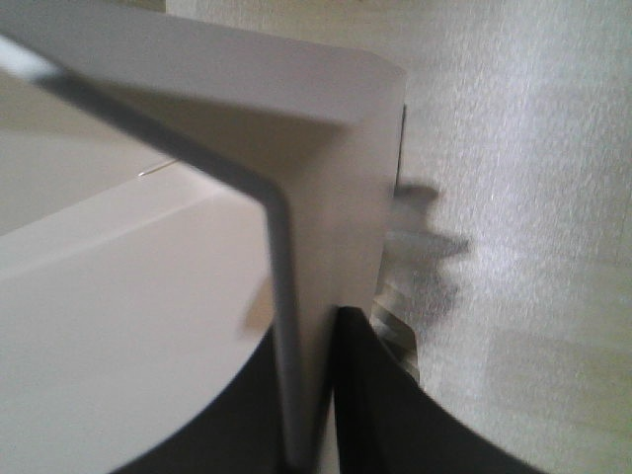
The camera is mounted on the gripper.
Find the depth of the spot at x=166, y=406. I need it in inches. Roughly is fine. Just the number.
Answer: 9
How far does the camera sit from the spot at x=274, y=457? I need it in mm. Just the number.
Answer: 60
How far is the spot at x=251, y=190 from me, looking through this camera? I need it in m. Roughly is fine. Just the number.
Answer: 0.06
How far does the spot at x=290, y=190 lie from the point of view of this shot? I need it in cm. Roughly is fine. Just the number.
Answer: 6
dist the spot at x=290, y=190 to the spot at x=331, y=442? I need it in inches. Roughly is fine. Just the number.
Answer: 2
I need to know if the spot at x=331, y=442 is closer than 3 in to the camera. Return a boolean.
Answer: false
